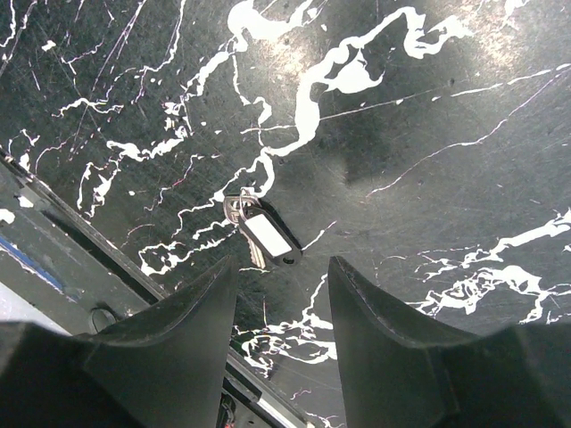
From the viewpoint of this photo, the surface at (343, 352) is eleven centimetres away.
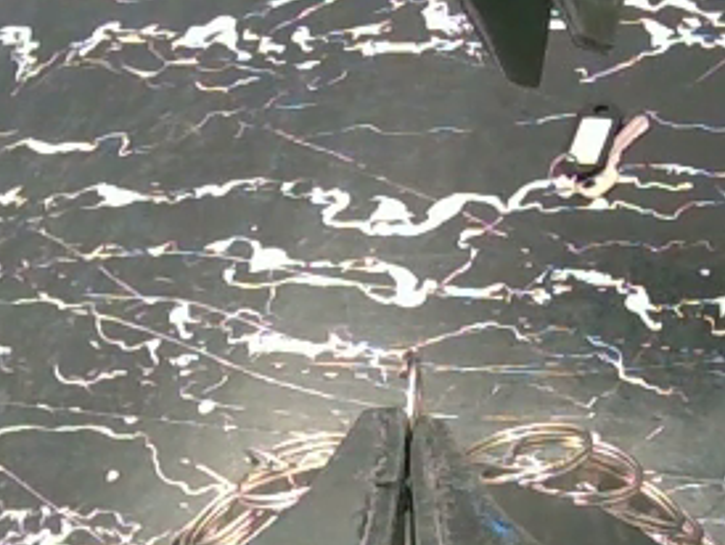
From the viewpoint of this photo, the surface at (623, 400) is thirty-nine centimetres away.
